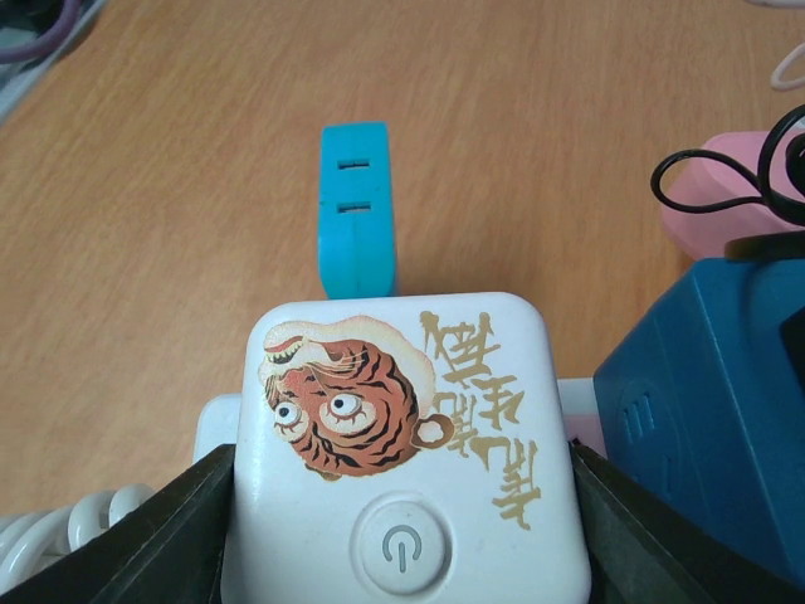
Q: How wide is the tiger cartoon located at (x=347, y=384), for grasping purposes (cm)? Roughly is fine.
A: I'd put it at 3 centimeters.
Q: What's the camera depth reading for the tiger cartoon located at (x=347, y=384) (cm)? Roughly is fine.
A: Close to 8 centimeters.
Q: Let me know the depth of the blue cube adapter located at (x=356, y=214). (in cm) Roughly is fine.
A: 11 centimeters from the camera.
